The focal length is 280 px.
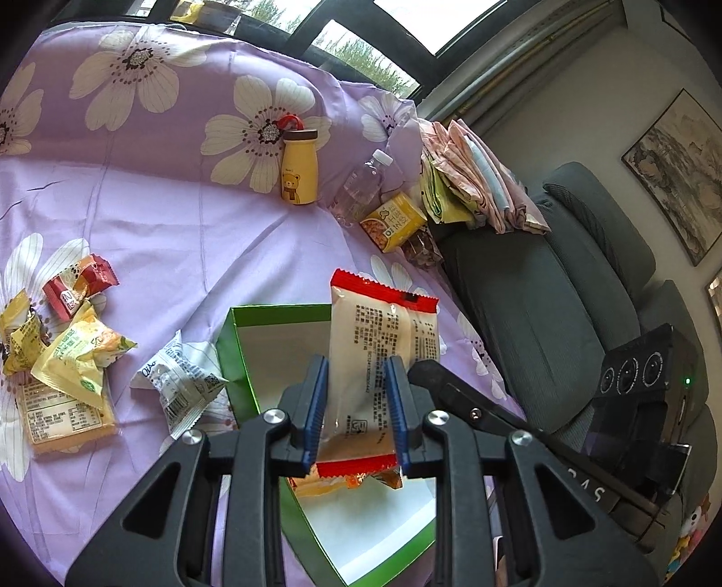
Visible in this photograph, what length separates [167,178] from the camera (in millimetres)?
317

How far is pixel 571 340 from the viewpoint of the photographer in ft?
2.017

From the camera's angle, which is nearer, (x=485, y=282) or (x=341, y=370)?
(x=341, y=370)

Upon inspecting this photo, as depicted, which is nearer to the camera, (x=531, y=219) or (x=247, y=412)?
(x=247, y=412)

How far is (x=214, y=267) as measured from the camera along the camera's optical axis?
0.297m

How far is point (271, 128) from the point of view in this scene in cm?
40.8

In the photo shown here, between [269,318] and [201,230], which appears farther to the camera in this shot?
[201,230]

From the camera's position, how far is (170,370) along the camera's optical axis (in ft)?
0.559

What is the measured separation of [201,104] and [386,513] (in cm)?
62.6

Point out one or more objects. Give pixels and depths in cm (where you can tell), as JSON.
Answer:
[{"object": "white packet", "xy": [181, 384], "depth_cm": 17.2}, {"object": "grey sofa", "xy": [542, 294], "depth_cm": 67.5}, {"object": "green box", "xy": [235, 352], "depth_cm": 20.3}, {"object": "yellow carton", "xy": [393, 221], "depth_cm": 56.1}, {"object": "flat beige packet", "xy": [63, 420]}, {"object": "yellow-green packet", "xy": [77, 361]}]

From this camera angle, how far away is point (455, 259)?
0.787 meters

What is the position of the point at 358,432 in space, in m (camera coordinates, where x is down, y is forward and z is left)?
(0.058, 0.108, 0.001)

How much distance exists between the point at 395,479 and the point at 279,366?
0.175 meters

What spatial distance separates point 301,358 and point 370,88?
0.590 m

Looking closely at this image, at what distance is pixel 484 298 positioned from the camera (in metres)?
0.716

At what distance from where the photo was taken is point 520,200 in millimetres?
624

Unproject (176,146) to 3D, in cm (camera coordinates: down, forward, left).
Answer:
(-24.2, 32.4, 30.1)

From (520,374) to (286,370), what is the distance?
62.5 centimetres
